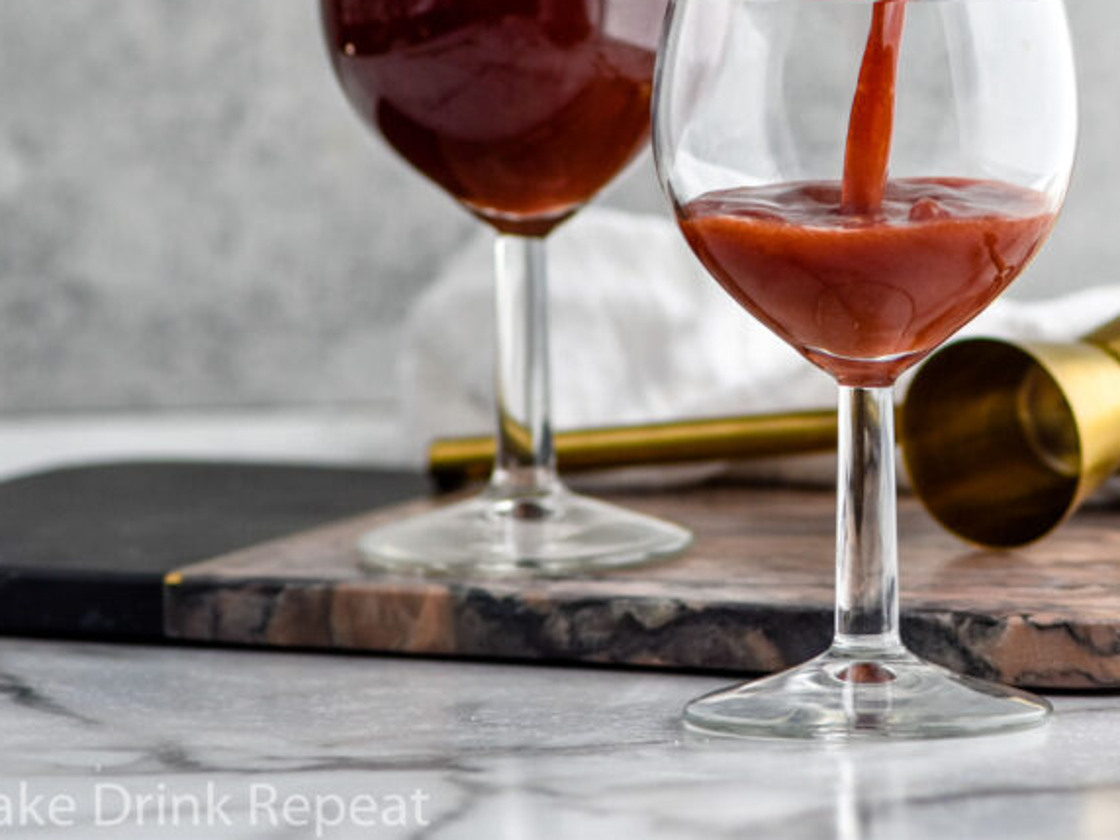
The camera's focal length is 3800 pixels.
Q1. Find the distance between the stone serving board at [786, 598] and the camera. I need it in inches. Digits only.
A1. 29.6

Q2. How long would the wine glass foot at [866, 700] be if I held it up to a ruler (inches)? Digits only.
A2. 2.5

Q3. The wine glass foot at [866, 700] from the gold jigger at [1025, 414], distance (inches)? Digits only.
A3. 5.3

